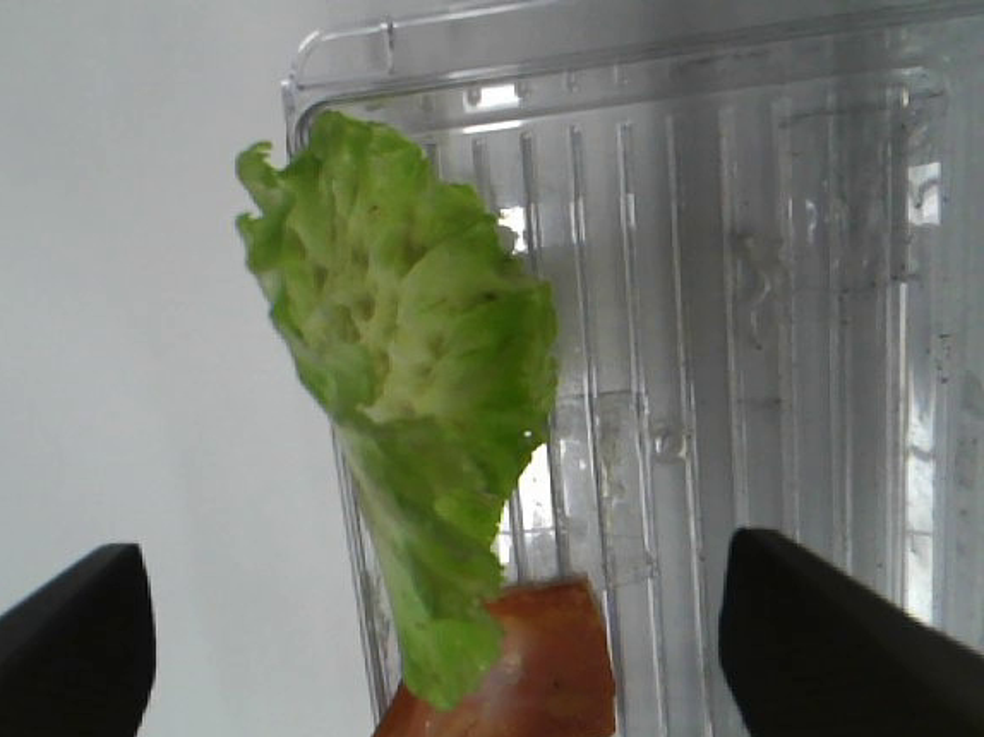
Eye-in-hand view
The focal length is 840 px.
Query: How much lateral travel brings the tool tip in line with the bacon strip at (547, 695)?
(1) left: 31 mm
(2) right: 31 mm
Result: 2
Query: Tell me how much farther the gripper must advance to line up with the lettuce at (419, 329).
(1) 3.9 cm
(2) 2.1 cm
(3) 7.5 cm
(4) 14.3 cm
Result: 3
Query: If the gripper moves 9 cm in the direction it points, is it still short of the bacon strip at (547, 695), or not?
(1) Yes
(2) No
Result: 2
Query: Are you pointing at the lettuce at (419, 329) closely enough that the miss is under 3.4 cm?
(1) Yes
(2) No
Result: 1
